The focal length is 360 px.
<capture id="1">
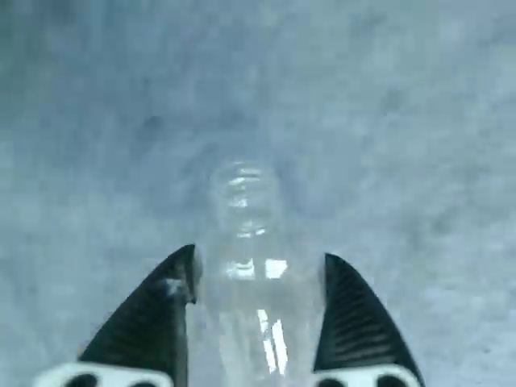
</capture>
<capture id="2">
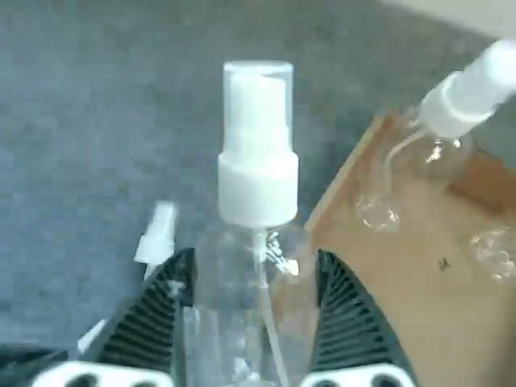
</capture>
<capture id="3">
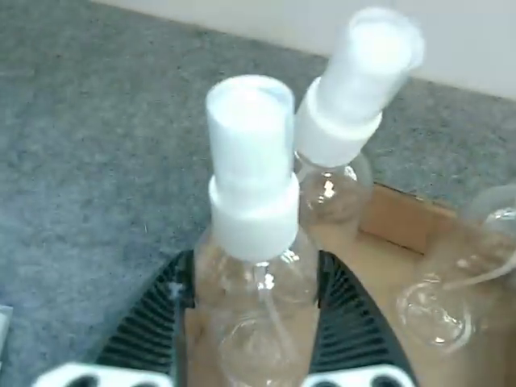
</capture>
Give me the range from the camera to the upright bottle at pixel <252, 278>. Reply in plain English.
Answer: The upright bottle at pixel <252, 278> appears at a camera distance of 10.5 cm.
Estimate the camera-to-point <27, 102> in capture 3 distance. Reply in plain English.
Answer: The z-distance from the camera to point <27, 102> in capture 3 is 27.7 cm.
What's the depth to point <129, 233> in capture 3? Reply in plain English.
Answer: Seen from the camera, point <129, 233> in capture 3 lies at a depth of 21.6 cm.
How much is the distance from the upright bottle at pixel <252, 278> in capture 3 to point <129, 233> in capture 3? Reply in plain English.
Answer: The Euclidean distance from the upright bottle at pixel <252, 278> in capture 3 to point <129, 233> in capture 3 measures 13.6 cm.
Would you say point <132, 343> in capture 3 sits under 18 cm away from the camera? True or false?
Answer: True.
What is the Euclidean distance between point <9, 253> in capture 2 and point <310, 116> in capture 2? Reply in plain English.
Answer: The Euclidean distance from point <9, 253> in capture 2 to point <310, 116> in capture 2 measures 24.4 cm.
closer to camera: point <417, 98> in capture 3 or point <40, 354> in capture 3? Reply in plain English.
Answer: Checking point <417, 98> in capture 3 against point <40, 354> in capture 3, the one with less depth is point <40, 354> in capture 3.
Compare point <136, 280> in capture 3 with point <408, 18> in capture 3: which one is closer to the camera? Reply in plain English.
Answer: Between point <136, 280> in capture 3 and point <408, 18> in capture 3, the one more in the foreground is point <136, 280> in capture 3.
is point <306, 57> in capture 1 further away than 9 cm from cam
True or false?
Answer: True.
